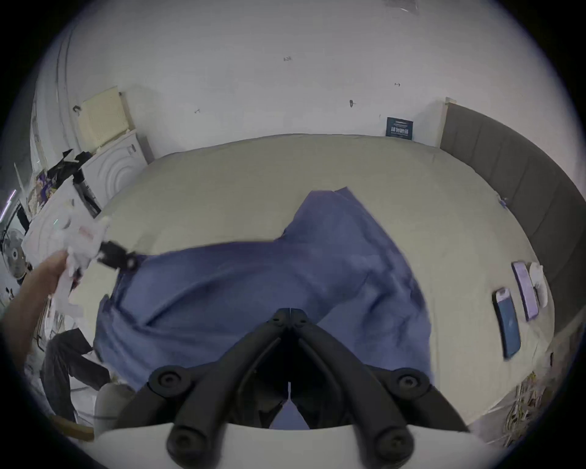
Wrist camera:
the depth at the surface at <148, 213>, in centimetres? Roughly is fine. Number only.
47
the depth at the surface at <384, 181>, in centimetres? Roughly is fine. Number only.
44
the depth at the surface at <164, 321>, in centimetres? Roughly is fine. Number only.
22
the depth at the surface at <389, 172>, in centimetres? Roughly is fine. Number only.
48
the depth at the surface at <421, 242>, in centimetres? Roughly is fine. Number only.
29
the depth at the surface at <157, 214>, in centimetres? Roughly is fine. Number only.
45
